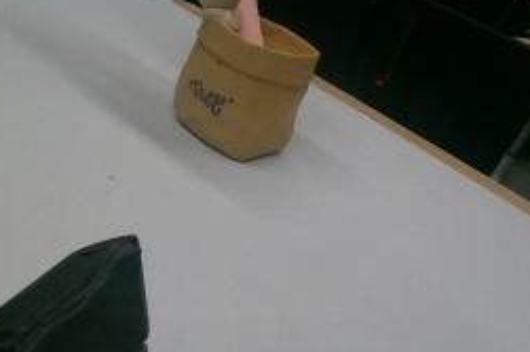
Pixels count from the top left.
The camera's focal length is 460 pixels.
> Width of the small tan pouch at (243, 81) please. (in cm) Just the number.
7.7
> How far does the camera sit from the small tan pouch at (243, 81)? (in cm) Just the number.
27.6
